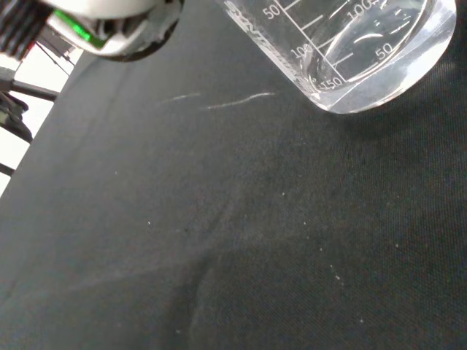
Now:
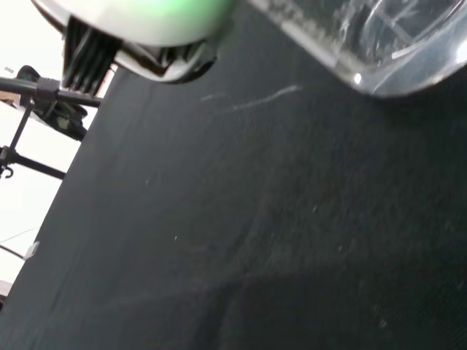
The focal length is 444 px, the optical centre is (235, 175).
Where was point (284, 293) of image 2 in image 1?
[255, 261]
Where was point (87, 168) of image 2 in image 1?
[44, 159]
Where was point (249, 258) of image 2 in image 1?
[223, 235]
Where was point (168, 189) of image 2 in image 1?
[140, 179]
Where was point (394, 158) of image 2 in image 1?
[350, 153]
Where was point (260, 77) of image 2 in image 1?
[233, 83]
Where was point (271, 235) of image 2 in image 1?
[244, 216]
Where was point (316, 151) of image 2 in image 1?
[285, 147]
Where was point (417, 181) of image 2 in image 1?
[367, 171]
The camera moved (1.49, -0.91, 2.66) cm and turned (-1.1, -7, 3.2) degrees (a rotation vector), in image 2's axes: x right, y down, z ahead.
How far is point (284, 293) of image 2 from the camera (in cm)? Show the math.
Same point in image 1: (255, 261)
Lens distortion: small
Without the rotation = (255, 261) rotated by (1.1, 7, -3.2) degrees = (314, 251)
Shift in y = 251 - 293 = -42 px
Pixels from centre = 251 - 175 = 76 px
Depth = (focal length · move down - pixels from centre · move ahead) / shift = (444 · (-0.91) - 76 · 2.66) / (-42) = (-404.04 - 202.16) / (-42) = -606.2 / (-42) = 14.4 cm
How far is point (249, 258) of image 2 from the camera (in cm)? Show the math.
Same point in image 1: (223, 235)
Lens distortion: small
Without the rotation = (223, 235) rotated by (1.1, 7, -3.2) degrees = (280, 226)
Shift in y = 226 - 258 = -32 px
Pixels from centre = 226 - 175 = 51 px
Depth = (focal length · move down - pixels from centre · move ahead) / shift = (444 · (-0.91) - 51 · 2.66) / (-32) = (-404.04 - 135.66) / (-32) = -539.7 / (-32) = 16.9 cm
